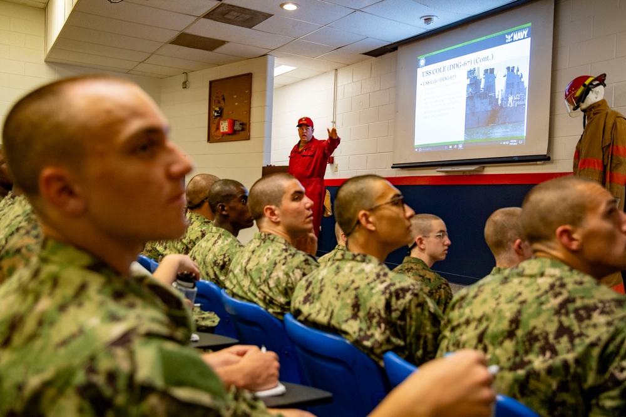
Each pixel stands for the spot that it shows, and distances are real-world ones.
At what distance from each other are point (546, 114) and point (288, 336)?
3.69 metres

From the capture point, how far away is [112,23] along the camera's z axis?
5.58m

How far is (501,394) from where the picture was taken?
1.20 metres

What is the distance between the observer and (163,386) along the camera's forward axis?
51cm

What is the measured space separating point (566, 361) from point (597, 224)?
1.56ft

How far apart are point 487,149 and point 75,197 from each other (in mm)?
4885

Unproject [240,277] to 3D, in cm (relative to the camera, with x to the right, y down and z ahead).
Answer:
(-33, 32, 235)

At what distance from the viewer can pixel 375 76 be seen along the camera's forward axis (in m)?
6.40

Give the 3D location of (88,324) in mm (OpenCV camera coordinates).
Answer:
(-234, 121, 531)

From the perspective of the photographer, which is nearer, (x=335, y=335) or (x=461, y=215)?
(x=335, y=335)

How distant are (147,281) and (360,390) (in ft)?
2.90

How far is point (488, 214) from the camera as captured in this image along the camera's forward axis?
5078mm

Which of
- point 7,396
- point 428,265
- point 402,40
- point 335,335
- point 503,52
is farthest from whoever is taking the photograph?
point 402,40

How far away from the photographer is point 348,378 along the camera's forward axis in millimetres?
1484

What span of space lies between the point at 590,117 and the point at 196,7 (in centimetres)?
369

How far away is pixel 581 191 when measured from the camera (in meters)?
1.42

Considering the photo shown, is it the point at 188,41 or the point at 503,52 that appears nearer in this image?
the point at 503,52

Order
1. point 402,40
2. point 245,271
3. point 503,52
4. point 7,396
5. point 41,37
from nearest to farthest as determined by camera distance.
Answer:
1. point 7,396
2. point 245,271
3. point 503,52
4. point 402,40
5. point 41,37

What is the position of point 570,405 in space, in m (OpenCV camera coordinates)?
(0.56, 0.43, 1.11)

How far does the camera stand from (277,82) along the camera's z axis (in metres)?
8.05

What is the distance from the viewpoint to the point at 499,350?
1223 millimetres

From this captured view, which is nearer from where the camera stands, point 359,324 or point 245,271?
point 359,324

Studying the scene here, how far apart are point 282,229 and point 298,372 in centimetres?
83
